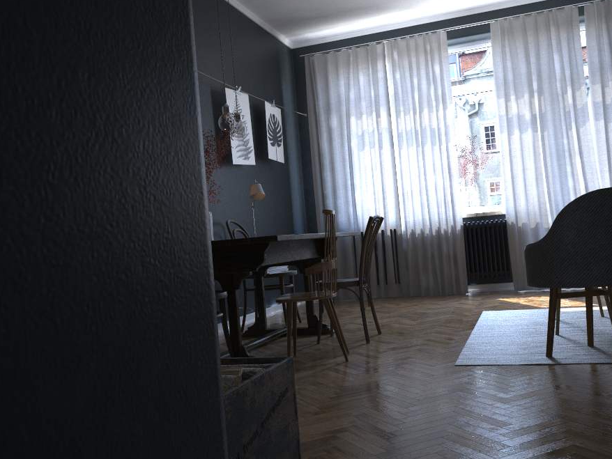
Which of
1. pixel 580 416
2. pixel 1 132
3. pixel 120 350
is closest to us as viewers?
pixel 1 132

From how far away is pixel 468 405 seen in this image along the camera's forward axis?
2.36 metres

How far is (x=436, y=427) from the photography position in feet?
6.98

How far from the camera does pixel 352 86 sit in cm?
684

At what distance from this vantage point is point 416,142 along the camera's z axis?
21.4 ft

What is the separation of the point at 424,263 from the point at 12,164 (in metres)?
5.96

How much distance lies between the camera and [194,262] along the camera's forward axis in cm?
127

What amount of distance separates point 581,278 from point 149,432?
238cm

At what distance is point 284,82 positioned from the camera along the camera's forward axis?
6.93 m

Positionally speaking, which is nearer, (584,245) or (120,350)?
(120,350)

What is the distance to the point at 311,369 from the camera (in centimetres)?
329

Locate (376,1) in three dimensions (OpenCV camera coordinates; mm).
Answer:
(701, -2263, 6095)

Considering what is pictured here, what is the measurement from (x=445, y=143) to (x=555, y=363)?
3897 mm

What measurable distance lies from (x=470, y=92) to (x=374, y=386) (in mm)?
4751

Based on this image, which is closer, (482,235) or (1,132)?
(1,132)

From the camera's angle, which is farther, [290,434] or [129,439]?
[290,434]

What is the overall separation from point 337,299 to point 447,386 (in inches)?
167

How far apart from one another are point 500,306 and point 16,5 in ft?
15.9

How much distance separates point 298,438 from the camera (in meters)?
1.90

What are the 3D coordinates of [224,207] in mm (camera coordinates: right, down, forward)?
(-695, -191, 5314)

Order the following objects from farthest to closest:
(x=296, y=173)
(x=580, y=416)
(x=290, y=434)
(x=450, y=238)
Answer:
(x=296, y=173) > (x=450, y=238) > (x=580, y=416) > (x=290, y=434)

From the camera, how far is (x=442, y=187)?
21.2 feet

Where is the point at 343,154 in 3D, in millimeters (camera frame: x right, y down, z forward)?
(414, -835, 6847)
